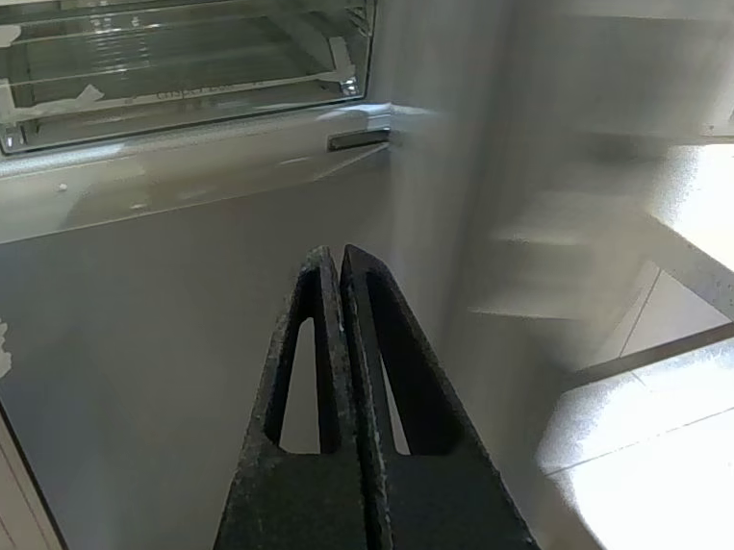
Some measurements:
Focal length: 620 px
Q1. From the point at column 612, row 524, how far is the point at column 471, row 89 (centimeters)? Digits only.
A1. 98.0

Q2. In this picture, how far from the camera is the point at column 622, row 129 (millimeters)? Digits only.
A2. 498

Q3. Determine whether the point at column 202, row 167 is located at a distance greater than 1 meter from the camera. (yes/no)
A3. no

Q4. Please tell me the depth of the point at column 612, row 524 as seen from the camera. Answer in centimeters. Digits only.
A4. 125.7

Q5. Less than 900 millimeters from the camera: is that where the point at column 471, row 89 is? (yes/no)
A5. yes

